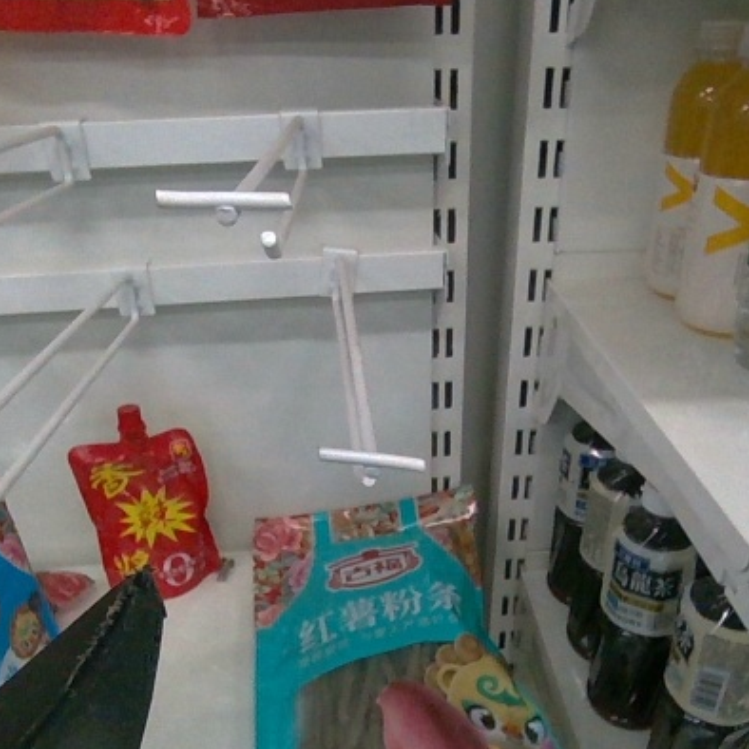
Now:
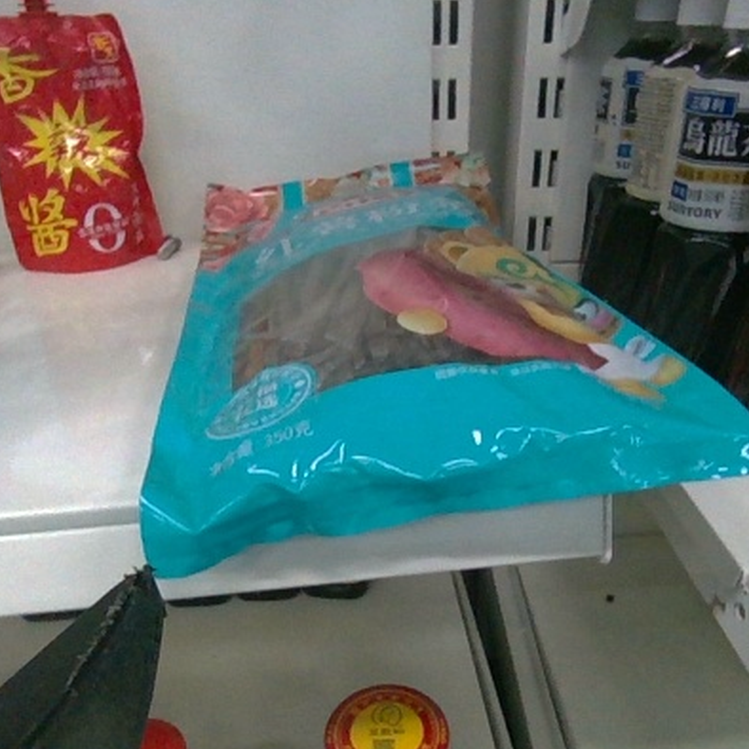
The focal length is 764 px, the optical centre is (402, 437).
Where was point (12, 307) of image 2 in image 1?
hidden
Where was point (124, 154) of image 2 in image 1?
[193, 516]
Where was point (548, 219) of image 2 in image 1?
[525, 520]
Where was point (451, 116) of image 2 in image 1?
[446, 453]
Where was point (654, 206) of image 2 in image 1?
[598, 580]
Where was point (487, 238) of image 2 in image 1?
[470, 651]
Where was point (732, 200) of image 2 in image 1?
[648, 619]
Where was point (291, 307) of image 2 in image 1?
[332, 730]
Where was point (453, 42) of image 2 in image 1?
[448, 406]
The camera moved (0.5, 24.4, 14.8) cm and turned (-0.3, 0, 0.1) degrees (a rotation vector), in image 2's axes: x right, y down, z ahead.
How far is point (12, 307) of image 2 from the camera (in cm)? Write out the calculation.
In image 1: hidden, so can't triangulate
Depth by eye ≈ 44.3 cm
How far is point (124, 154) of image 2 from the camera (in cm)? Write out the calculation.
In image 1: (193, 516)
Lens distortion: small
With the camera's turn undone = (193, 516) rotated by (0.3, 0, -0.1) degrees = (193, 512)
Shift in y = 512 - 154 = 358 px
Pixels from centre = 512 - 437 = 75 px
Depth = (focal length × move down - pixels from centre × move ahead) / shift = (764 × 24.4 - 75 × 14.8) / 358 = (18641.6 - 1110) / 358 = 17531.6 / 358 = 49.0 cm
